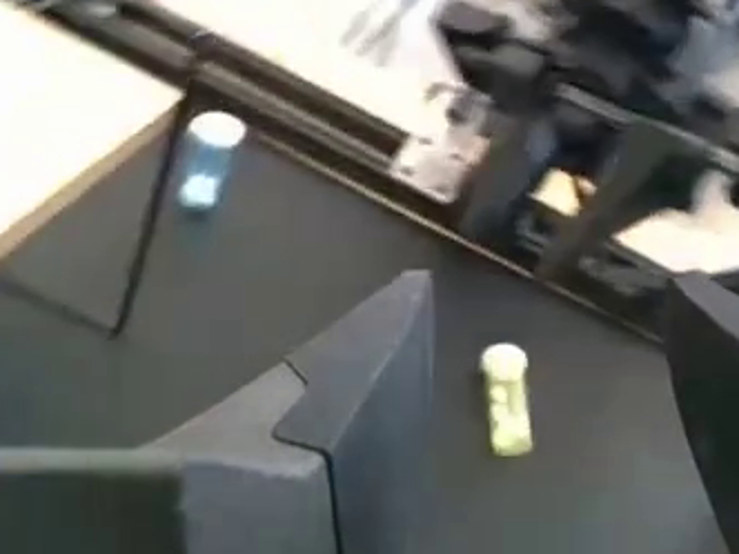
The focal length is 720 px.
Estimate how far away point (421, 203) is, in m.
0.552
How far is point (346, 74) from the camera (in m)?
0.667
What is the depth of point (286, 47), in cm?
65.7
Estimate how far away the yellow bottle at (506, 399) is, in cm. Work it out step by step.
True size ≈ 6.6 cm
Opposite edges: (502, 343), (510, 454)
Size in the image = √((510 - 502)² + (454 - 343)²) = 111 px
Distance from the camera = focal length · true size / size in the image = 720 · 6.6 / 111 = 42.8 cm
